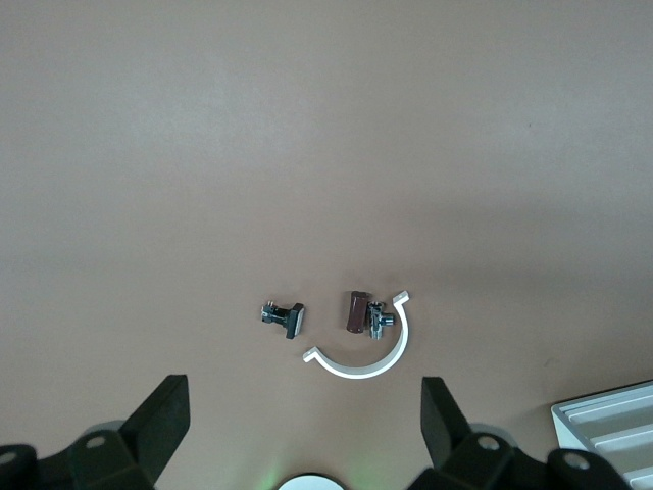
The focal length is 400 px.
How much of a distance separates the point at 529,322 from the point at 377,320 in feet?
0.819

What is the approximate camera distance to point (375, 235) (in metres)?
0.613

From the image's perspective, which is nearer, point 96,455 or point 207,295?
point 96,455

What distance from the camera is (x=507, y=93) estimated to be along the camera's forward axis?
1.840 ft

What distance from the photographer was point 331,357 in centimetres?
66.2

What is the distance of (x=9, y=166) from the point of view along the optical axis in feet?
1.981

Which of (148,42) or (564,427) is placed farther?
(564,427)

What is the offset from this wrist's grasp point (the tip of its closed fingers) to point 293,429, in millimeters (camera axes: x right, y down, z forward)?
(-54, 256, 532)

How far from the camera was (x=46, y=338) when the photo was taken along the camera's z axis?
0.669m

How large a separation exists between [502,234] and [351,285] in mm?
246

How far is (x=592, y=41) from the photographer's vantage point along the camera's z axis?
543mm

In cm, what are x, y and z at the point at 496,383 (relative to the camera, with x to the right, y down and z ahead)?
(28.2, 22.7, 66.5)

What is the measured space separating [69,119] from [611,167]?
2.656 ft

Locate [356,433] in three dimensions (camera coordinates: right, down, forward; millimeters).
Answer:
(47, 324, 694)

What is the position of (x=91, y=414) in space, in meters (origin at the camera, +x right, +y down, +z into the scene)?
(-0.426, 0.296, 0.700)

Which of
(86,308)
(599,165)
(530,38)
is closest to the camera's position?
(530,38)

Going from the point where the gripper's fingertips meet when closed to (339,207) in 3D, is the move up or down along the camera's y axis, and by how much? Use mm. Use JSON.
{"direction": "up", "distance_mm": 126}

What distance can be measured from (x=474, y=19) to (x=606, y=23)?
0.179 metres

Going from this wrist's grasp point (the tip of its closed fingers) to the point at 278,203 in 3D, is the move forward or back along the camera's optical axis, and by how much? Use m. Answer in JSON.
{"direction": "forward", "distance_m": 0.442}

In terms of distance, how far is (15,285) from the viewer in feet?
2.126

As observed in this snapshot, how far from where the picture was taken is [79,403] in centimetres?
69.6

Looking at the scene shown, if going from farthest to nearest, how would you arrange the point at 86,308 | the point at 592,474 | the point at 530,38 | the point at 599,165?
the point at 86,308 > the point at 599,165 > the point at 530,38 > the point at 592,474

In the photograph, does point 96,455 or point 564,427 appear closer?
point 96,455

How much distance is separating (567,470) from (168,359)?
2.231 ft

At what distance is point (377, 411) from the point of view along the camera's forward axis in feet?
2.243

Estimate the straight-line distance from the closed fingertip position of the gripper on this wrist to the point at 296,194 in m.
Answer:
0.463

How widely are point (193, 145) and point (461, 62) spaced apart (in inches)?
15.98
